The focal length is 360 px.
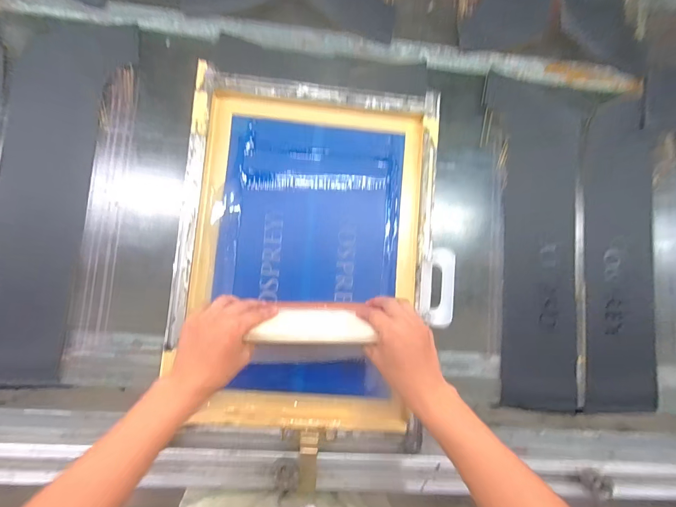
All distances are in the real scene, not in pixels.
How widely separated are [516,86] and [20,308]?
36.26 inches

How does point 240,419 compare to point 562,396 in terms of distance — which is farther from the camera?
point 562,396

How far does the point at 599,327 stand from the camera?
633 mm

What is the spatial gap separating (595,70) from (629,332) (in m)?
0.478

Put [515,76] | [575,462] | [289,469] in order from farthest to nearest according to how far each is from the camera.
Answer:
[515,76] → [575,462] → [289,469]

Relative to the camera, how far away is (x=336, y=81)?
0.615 meters

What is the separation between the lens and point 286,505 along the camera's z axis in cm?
51.5

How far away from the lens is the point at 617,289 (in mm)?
622

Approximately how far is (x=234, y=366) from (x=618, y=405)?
67.6 cm

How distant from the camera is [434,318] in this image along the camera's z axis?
55.4 cm

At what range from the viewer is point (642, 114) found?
64.3 centimetres

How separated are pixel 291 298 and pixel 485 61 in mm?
543

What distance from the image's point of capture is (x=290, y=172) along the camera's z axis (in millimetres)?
596

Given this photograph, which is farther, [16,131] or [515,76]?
[515,76]

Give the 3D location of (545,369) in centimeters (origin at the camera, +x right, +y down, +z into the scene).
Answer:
(35.4, 19.8, 60.6)

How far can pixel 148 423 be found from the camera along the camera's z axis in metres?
0.360

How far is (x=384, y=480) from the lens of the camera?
0.535 metres

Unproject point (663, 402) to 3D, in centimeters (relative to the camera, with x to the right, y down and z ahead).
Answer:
(56.9, 26.0, 62.3)

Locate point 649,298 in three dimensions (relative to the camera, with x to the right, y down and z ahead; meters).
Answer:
(0.549, 0.079, 0.628)

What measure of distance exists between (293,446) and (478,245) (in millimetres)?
439

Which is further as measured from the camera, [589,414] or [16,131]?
[589,414]

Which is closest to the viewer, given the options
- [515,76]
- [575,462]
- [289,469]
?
[289,469]

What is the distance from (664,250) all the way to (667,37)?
0.398 meters
